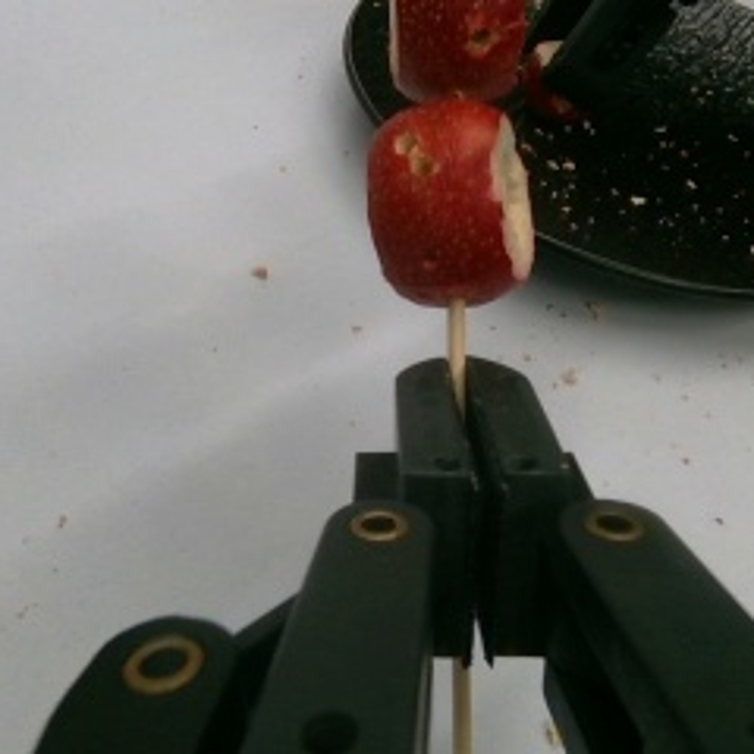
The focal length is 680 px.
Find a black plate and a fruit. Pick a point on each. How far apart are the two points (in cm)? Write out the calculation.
Black plate: at (739, 190), depth ≈ 23.3 cm
Fruit: at (447, 193), depth ≈ 8.8 cm
Gap across the image ≈ 12.1 cm
Depth gap = 23.3 − 8.8 = 14.5 cm
Total distance = √(gap across the image² + depth gap²) = √(12.1² + 14.5²) = 18.9 cm
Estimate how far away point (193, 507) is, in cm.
14.7
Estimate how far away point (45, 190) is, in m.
0.20
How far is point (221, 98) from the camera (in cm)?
23.8
